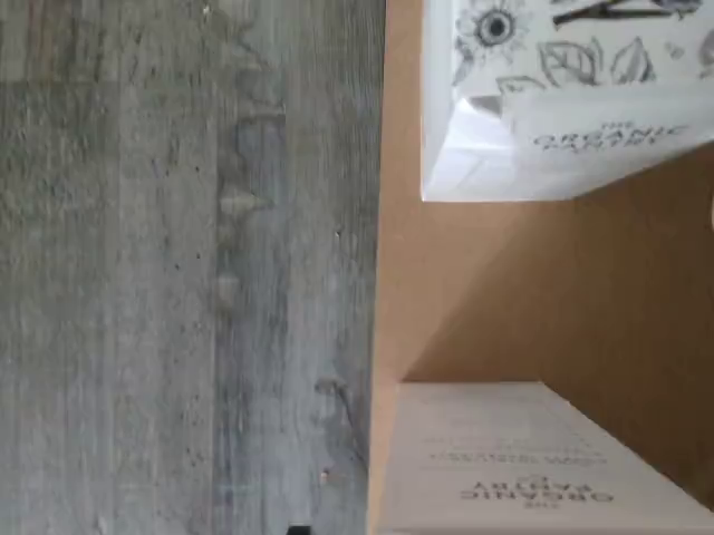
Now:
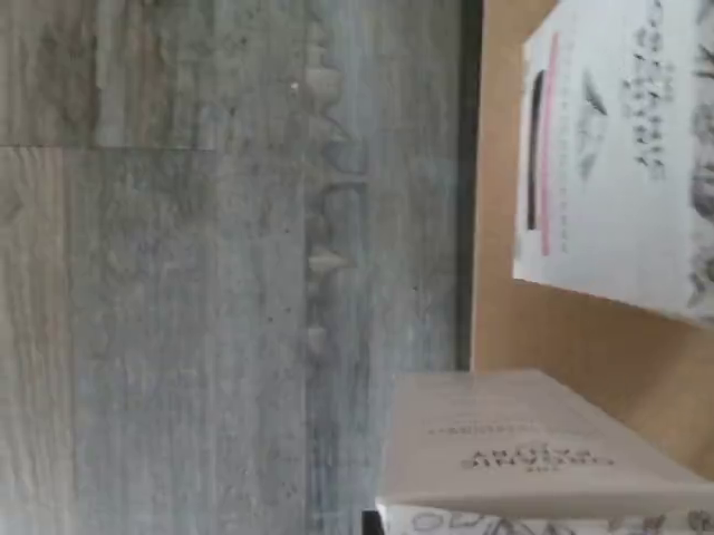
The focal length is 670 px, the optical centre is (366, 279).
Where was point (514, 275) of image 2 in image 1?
[423, 198]
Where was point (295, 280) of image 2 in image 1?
[204, 223]
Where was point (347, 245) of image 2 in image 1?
[262, 185]
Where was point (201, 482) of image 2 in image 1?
[98, 447]
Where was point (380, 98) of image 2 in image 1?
[299, 22]
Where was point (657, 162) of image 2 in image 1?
out of view
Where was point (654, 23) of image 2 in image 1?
out of view
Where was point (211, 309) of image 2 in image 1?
[112, 254]
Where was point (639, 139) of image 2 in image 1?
out of view
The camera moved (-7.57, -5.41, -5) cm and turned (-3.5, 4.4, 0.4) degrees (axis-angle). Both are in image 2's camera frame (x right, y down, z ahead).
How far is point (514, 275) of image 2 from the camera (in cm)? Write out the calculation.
In image 1: (423, 198)
Lens distortion: small
Without the rotation = (423, 198) rotated by (3.5, -4.4, -0.4) degrees = (371, 156)
Parallax in x = 371 - 514 = -143 px
Pixels from centre = 371 - 366 = 5 px
Depth = (focal length · move right - pixels from centre · move ahead) / parallax = (670 · (-7.57) - 5 · (-5)) / (-143) = (-5071.9 - (-25)) / (-143) = -5046.9 / (-143) = 35.3 cm
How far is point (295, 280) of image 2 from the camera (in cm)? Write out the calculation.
In image 1: (204, 223)
Lens distortion: small
Without the rotation = (204, 223) rotated by (3.5, -4.4, -0.4) degrees = (146, 181)
Parallax in x = 146 - 295 = -149 px
Pixels from centre = 146 - 366 = -220 px
Depth = (focal length · move right - pixels from centre · move ahead) / parallax = (670 · (-7.57) - (-220) · (-5)) / (-149) = (-5071.9 - 1100) / (-149) = -6171.9 / (-149) = 41.4 cm
